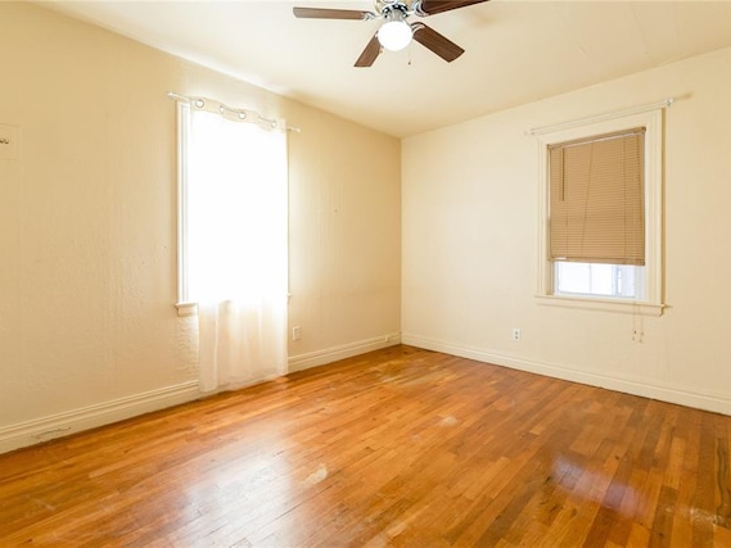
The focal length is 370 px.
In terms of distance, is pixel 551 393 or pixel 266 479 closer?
pixel 266 479

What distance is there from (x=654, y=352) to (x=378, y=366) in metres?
2.41

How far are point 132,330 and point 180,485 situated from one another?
1.27m

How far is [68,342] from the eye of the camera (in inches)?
95.8

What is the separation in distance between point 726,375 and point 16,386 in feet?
15.5

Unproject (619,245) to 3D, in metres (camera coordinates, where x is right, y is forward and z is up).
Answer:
(2.17, 3.11, 0.24)

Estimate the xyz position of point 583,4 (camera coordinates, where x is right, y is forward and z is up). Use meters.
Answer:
(1.31, 2.19, 1.62)

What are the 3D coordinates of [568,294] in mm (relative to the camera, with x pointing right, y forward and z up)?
(1929, 3468, -195)

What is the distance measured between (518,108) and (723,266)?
2191 mm

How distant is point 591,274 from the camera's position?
134 inches

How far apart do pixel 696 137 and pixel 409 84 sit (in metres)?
2.26

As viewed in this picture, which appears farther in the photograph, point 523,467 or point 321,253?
point 321,253

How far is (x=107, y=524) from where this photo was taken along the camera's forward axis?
1.63m

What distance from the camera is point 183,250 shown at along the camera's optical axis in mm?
2909

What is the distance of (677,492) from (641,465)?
24 centimetres

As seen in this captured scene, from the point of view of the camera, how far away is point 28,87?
7.44ft

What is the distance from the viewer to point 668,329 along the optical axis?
287 centimetres

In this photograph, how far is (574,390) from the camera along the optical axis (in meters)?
3.13

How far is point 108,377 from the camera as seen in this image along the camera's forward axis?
102 inches

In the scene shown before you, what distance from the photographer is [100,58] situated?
252cm

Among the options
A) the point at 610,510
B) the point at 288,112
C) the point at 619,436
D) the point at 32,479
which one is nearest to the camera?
the point at 610,510

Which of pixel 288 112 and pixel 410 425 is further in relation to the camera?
pixel 288 112

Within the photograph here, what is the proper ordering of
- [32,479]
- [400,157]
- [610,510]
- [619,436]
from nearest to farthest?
[610,510] → [32,479] → [619,436] → [400,157]
